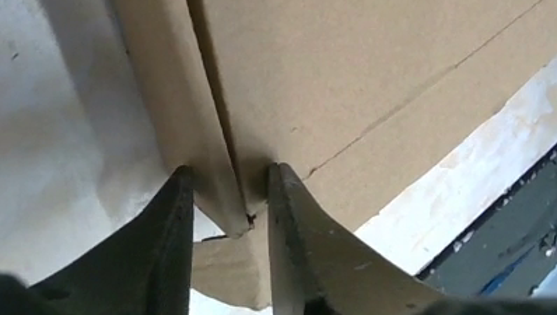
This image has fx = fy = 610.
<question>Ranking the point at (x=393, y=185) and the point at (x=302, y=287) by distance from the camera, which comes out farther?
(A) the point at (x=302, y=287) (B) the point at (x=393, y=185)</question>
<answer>(B) the point at (x=393, y=185)</answer>
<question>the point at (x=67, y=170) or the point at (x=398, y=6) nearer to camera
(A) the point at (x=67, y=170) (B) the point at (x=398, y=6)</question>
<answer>(A) the point at (x=67, y=170)</answer>
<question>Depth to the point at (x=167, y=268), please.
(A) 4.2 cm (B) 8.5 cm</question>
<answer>(B) 8.5 cm</answer>
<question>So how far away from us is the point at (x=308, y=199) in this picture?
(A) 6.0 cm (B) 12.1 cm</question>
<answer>(B) 12.1 cm</answer>
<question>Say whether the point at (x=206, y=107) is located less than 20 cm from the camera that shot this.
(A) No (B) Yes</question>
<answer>(B) Yes</answer>
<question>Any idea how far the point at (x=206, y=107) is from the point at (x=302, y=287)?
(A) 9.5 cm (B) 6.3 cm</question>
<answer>(B) 6.3 cm</answer>
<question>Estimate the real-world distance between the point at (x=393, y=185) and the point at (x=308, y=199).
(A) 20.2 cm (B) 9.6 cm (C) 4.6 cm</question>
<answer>(B) 9.6 cm</answer>
